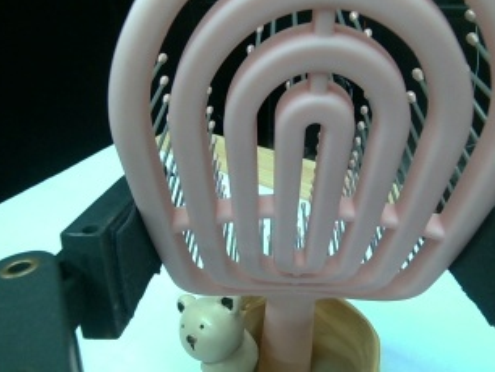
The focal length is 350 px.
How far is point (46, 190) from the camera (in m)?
0.411
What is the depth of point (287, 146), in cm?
6.8
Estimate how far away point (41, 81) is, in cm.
96.0
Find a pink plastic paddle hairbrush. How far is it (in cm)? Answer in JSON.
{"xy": [364, 238], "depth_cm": 8.0}
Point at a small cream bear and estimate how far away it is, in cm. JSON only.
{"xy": [215, 340], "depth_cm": 13.4}
